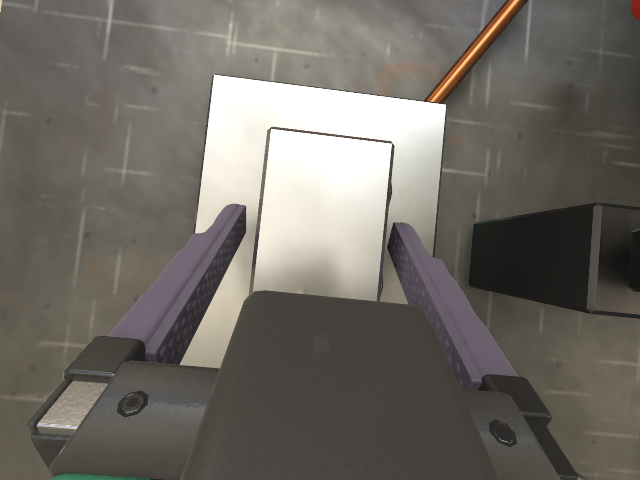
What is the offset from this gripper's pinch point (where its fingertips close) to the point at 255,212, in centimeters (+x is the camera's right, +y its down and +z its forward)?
(-4.1, -1.1, 2.6)

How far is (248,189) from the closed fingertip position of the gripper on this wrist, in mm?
59

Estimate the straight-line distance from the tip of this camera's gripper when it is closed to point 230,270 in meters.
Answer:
0.067

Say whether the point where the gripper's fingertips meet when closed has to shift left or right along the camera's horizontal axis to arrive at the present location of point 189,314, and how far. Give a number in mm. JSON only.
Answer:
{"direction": "left", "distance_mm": 41}

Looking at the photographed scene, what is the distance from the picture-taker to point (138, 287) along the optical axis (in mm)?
218

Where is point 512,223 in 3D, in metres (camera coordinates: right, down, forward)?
(0.120, -0.010, 0.187)

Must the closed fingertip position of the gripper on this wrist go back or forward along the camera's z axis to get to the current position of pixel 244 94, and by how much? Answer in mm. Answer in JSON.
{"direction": "forward", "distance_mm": 28}

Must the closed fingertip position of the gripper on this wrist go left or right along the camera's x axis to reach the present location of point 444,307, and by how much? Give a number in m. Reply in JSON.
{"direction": "right", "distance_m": 0.044}

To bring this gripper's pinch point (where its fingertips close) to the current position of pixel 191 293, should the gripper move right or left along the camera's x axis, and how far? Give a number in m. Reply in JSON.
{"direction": "left", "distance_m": 0.040}

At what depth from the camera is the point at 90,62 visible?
222mm

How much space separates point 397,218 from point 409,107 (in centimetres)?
7.6

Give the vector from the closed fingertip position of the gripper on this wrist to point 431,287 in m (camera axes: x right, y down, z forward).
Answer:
(0.043, 0.025, -0.055)

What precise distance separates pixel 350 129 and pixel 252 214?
86mm

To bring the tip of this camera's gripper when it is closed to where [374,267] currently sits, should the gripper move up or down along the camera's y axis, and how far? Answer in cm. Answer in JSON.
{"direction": "down", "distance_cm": 2.0}

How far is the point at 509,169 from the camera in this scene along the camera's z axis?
23.5cm

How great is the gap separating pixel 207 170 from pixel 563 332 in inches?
11.43

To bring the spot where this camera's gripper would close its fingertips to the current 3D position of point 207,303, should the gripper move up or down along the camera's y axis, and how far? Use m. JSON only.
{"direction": "down", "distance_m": 0.031}

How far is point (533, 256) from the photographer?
0.167 m

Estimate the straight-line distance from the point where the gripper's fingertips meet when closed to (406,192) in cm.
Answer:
7.1

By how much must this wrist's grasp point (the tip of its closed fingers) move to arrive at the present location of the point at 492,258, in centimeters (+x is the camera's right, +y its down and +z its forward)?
(11.8, 2.0, 3.4)
